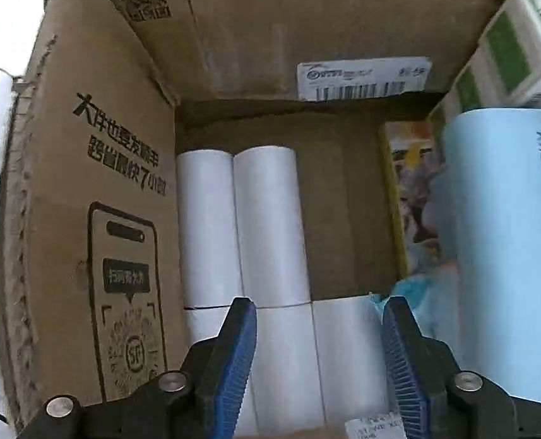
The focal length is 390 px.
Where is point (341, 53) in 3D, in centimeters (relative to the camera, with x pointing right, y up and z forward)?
(4.2, 10.0, 21.7)

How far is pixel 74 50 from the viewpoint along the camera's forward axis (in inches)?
5.55

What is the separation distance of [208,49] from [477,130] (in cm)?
15.5

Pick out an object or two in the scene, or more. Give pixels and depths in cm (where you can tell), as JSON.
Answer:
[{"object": "pale blue roll", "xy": [511, 246], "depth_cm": 14.5}, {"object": "cardboard box", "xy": [100, 183]}]

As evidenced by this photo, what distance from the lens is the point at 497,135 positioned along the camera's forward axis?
15.8cm

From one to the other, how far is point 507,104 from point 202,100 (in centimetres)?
19.8

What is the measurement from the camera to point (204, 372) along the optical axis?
0.088m

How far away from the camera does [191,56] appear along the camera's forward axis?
0.215 meters

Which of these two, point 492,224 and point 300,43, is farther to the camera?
point 300,43

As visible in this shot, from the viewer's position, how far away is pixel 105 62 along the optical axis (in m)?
0.165

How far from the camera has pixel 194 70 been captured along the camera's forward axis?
229 millimetres

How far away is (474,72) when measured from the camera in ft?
0.653

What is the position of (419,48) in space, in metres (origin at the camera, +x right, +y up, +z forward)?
(0.089, 0.104, 0.207)

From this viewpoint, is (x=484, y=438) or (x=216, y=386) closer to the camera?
(x=484, y=438)

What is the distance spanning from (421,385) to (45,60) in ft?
0.534

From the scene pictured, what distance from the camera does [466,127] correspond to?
0.167 metres

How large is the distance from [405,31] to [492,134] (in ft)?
0.269
